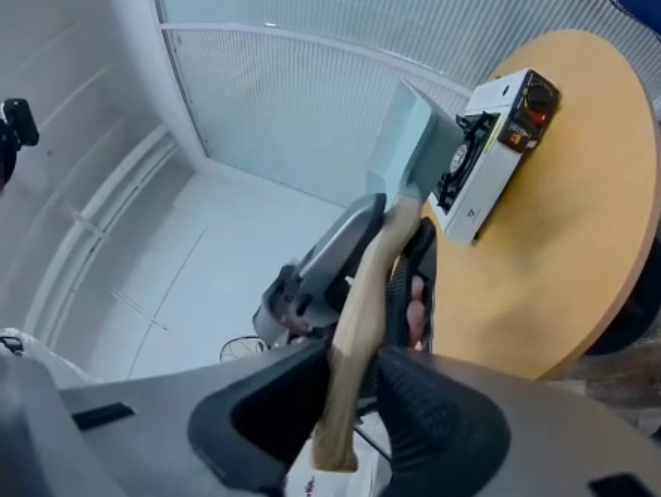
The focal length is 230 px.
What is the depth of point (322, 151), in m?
1.267
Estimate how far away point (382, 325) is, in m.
0.091
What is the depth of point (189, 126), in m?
1.360
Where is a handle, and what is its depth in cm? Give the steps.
Location: (361, 331)
Opposite edges: (338, 326), (383, 337)
Size in the image = √((383 − 338)² + (337 − 326)²) = 46 px
Real size ≈ 1.9 cm
Distance = focal length × real size / size in the image = 230 × 1.9 / 46 = 9.5 cm
